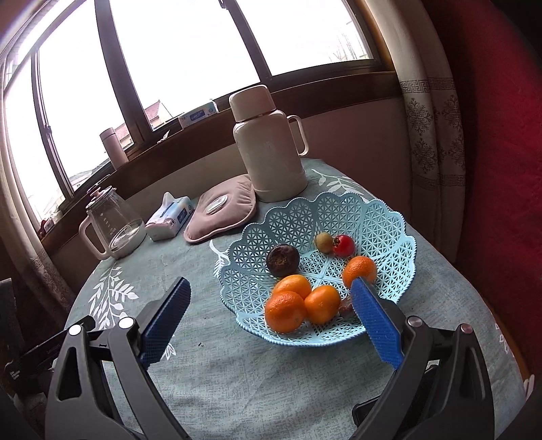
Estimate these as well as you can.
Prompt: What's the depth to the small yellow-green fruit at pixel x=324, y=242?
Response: 26.3 centimeters

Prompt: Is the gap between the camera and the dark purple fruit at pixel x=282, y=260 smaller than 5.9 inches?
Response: no

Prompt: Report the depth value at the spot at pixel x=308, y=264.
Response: 26.7 centimeters

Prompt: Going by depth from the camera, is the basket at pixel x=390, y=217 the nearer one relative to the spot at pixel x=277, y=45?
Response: yes

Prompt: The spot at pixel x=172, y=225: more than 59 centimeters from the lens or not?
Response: no

